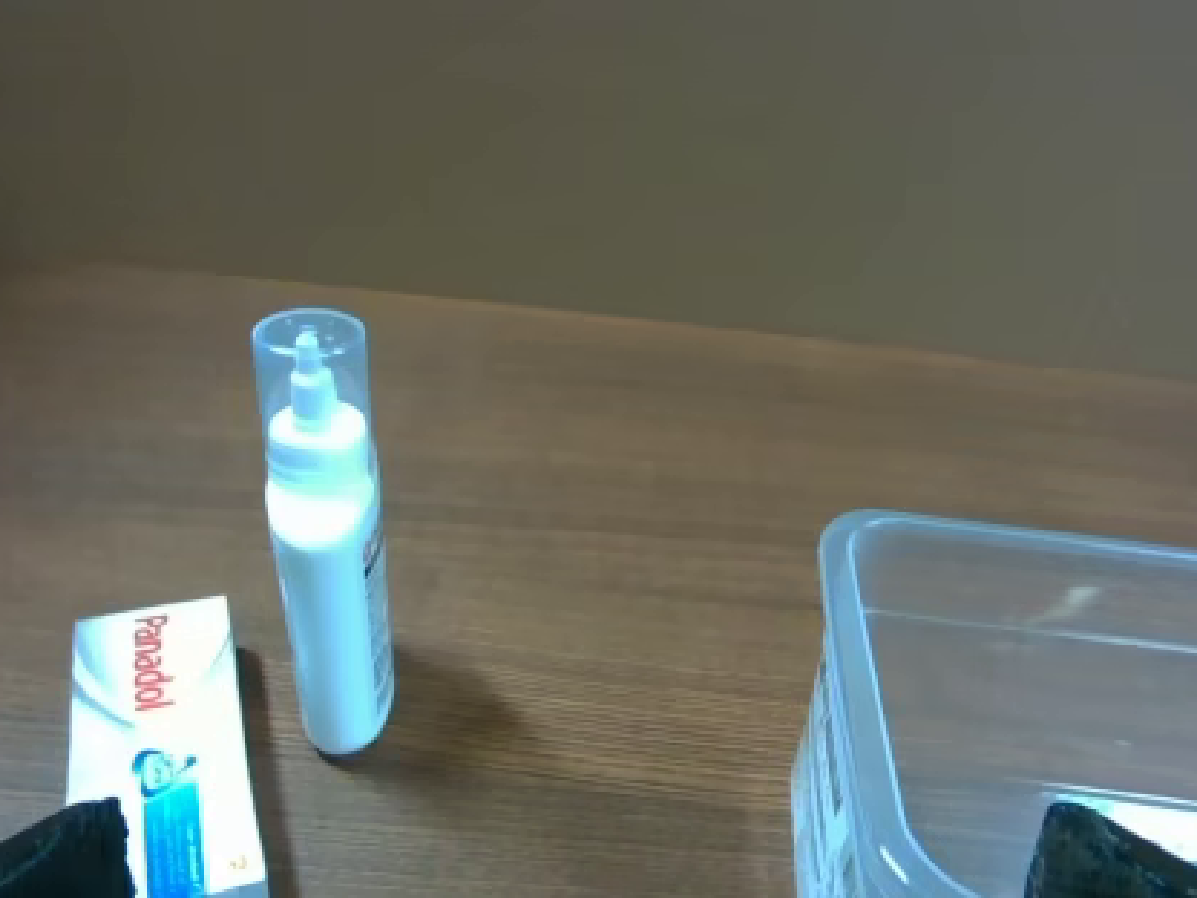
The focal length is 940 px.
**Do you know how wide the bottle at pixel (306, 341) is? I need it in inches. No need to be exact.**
It's about 1 in across.

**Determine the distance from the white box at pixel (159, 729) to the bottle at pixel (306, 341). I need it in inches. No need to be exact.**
It comes to 5 in.

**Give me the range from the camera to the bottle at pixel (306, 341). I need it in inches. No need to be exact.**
Estimated at 9 in.

